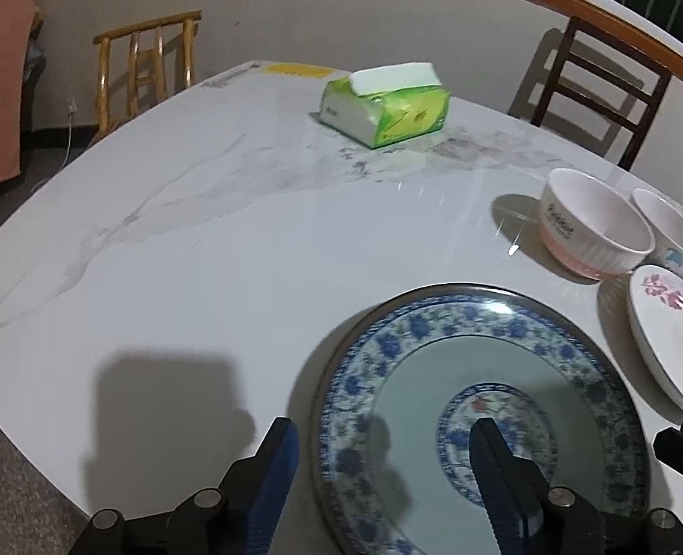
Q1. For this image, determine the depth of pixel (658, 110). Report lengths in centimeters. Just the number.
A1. 70.5

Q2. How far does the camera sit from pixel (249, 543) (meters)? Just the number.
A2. 0.063

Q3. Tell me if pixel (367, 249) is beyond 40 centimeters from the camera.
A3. nope

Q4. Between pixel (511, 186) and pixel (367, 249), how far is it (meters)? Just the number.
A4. 0.214

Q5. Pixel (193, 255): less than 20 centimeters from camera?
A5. nope

